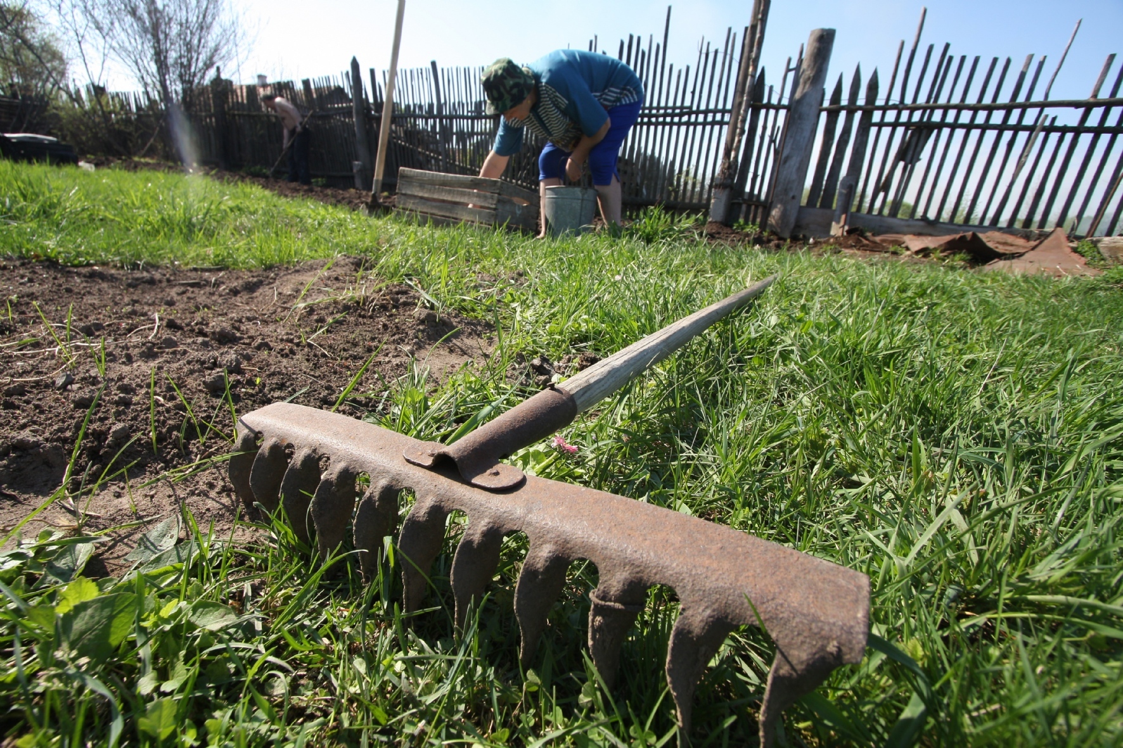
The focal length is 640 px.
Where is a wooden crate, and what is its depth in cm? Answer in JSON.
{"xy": [464, 193], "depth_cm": 323.8}
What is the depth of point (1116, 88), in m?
3.36
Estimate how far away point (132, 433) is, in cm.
137.1
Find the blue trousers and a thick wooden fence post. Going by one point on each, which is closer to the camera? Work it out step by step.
Blue trousers: pixel (597, 152), depth: about 332.1 cm
Thick wooden fence post: pixel (800, 133), depth: about 395.5 cm
Compare the depths: 332.1 < 395.5
Closer: blue trousers
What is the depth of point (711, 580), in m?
0.97
